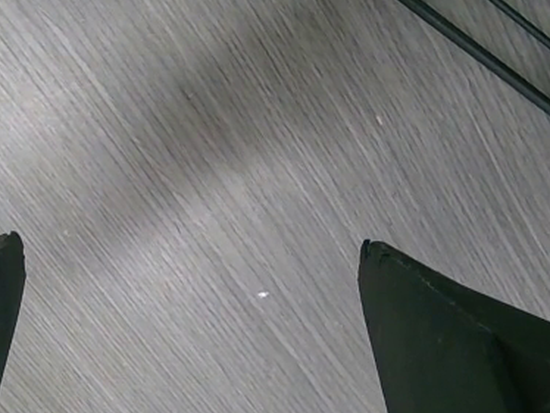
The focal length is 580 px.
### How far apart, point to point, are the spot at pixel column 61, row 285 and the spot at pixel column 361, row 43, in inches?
roughly 6.5 inches

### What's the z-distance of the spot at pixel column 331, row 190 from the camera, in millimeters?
roughly 249 millimeters

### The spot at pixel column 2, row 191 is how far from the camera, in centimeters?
roughly 23.3 centimeters

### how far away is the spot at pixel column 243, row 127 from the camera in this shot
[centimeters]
roughly 23.6 centimeters

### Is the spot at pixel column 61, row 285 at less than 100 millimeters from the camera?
no

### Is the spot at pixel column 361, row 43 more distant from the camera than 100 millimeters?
yes

